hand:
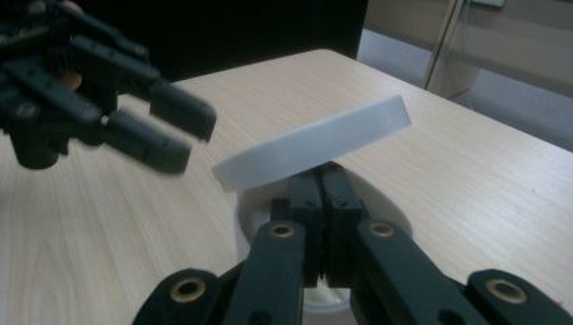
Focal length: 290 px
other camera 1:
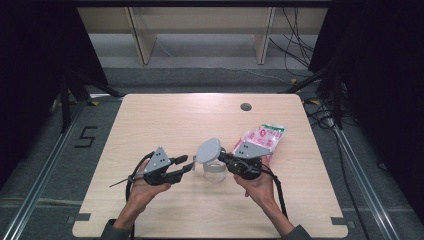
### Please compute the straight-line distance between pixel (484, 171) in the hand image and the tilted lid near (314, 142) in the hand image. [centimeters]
32.1

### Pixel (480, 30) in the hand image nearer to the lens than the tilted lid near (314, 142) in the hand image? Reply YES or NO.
NO

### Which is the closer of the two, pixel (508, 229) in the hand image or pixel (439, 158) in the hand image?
pixel (508, 229) in the hand image

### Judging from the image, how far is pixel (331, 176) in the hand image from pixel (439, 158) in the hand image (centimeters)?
30.0

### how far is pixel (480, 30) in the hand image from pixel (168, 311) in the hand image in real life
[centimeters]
179.2

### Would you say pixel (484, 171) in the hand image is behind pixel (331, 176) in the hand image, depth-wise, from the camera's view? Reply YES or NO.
YES

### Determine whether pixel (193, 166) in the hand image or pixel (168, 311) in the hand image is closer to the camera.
pixel (168, 311) in the hand image

